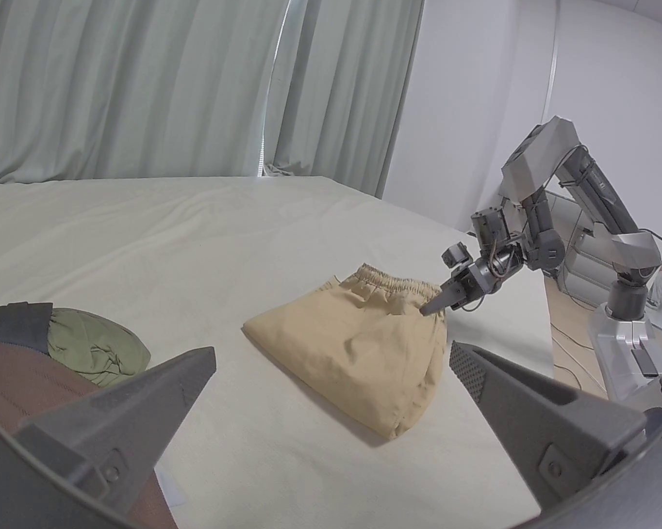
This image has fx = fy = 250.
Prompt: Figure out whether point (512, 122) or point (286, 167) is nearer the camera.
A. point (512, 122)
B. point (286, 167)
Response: B

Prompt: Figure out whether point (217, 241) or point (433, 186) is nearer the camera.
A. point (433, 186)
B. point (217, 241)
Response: B

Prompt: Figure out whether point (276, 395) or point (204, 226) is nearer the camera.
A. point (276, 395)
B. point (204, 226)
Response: A

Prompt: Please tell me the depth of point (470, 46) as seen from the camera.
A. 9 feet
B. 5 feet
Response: B

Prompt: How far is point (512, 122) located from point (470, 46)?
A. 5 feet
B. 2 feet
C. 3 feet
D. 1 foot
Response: C

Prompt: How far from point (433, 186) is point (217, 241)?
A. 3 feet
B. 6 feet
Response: B

